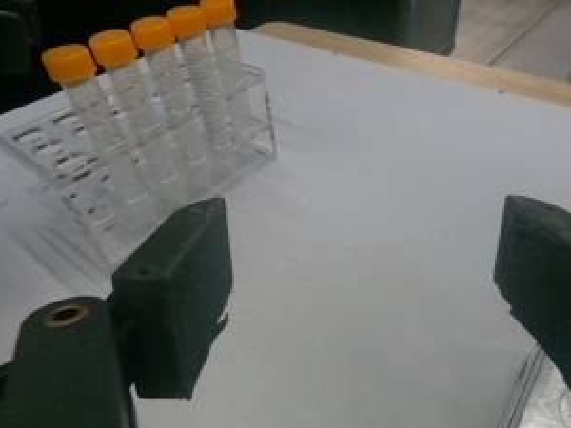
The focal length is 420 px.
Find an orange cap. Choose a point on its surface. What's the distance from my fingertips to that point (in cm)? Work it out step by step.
Where the fingertips would meet: pixel (367, 252), depth ≈ 11.2 cm
Orange cap: pixel (67, 59), depth ≈ 19.5 cm
Forward = object depth - fingertip depth = 19.5 - 11.2 = 8.3 cm
Right of the fingertips ≈ -13.6 cm
Down from the fingertips ≈ -8.6 cm
Total distance = √(forward² + right² + down²) = √(8.3² + (-13.6)² + (-8.6)²) = 18.1 cm
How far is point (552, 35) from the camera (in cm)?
237.8
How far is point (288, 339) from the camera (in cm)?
21.8
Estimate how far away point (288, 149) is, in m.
0.348
